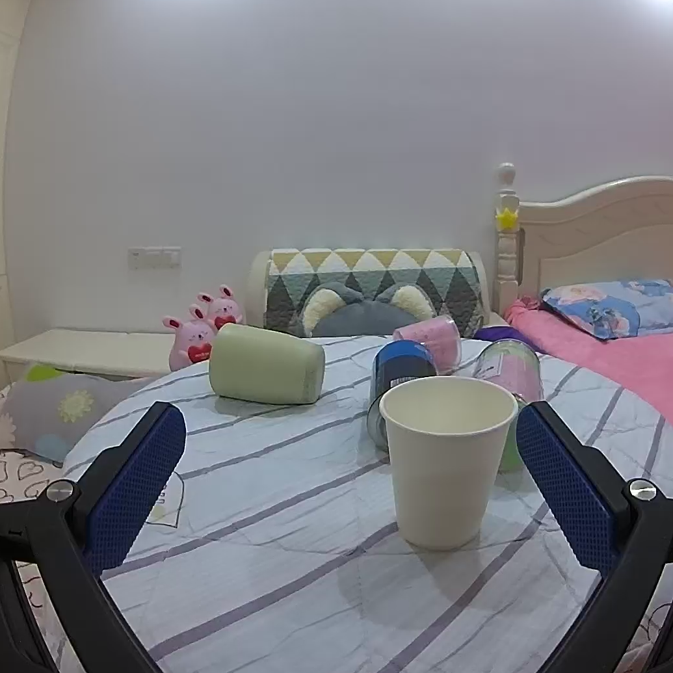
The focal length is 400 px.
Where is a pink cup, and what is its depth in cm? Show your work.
Position in the image: (429, 333)
Opposite edges: (415, 323), (460, 359)
Span in pixels = sqrt((460 - 415)^2 + (359 - 323)^2) = 58 px
Real span: about 6.8 cm
Depth = focal length * real span / span in pixels = 400 * 6.8 / 58 = 46.9 cm
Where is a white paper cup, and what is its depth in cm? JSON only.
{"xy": [447, 460], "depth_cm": 17.1}
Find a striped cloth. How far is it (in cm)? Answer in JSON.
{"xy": [260, 518], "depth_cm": 21.5}
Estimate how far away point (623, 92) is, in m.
1.222
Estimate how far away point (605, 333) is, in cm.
94.6
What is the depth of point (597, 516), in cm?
6.0
